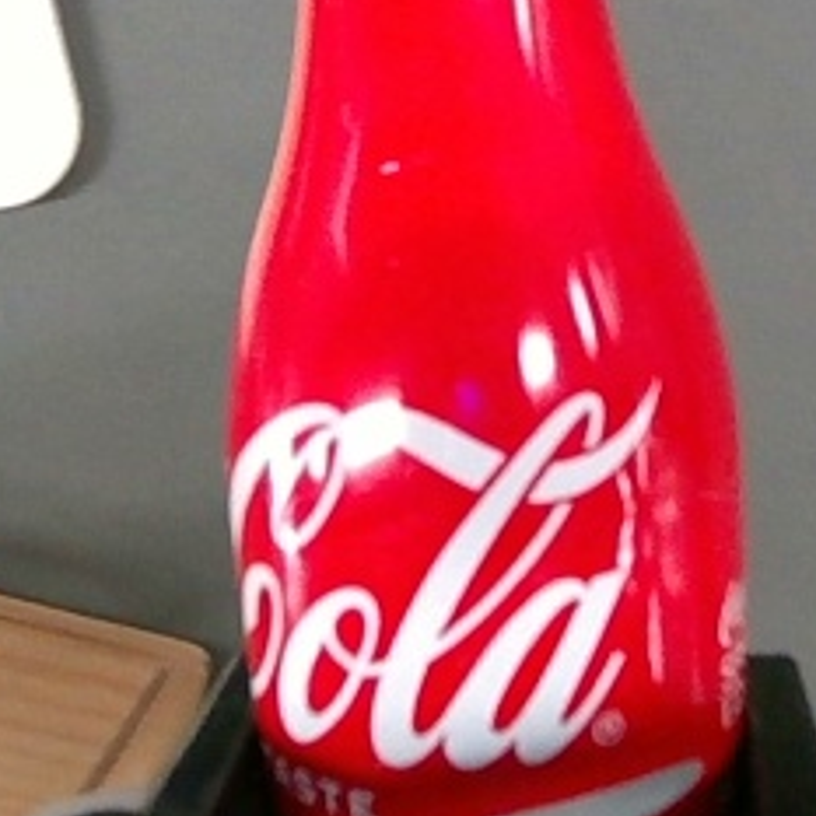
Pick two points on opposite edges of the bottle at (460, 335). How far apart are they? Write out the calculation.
Actual span ≈ 4.4 cm
Opposite edges: (240, 339), (720, 331)
Span in pixels = √((720 − 240)² + (339 − 331)²) = 480 px
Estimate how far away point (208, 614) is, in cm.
55.0
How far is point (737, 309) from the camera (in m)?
0.512
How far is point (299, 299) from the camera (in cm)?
11.7
